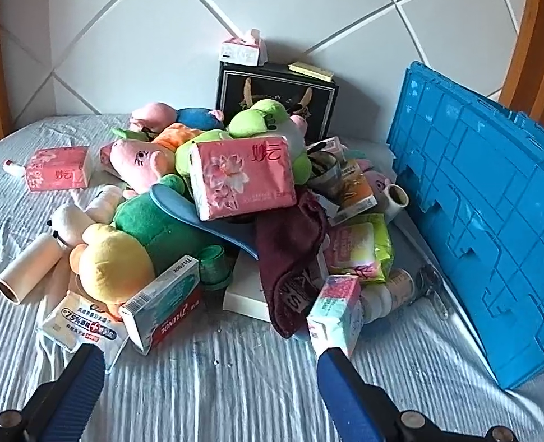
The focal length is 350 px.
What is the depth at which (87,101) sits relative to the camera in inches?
30.75

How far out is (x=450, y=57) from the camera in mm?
792

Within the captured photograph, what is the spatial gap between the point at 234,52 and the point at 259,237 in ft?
1.660

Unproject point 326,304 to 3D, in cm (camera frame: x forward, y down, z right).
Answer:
(35.8, 8.7, 6.0)

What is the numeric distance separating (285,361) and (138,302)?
177 millimetres

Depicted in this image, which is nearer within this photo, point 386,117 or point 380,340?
point 380,340

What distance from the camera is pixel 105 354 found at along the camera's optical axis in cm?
31.3

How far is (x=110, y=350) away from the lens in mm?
319

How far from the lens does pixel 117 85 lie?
771 mm

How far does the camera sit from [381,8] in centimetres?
71.3

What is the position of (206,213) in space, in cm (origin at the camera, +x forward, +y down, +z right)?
(36.3, -0.8, -7.0)

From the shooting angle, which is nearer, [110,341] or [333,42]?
[110,341]

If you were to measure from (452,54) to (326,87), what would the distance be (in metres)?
0.438

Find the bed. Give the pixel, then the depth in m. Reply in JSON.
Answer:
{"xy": [209, 413], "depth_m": 0.300}

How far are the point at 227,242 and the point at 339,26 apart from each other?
64.5 centimetres

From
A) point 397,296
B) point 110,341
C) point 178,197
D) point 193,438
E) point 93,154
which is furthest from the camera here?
point 93,154

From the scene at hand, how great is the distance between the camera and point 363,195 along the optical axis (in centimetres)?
49.8

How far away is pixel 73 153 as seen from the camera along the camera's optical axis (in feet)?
1.720
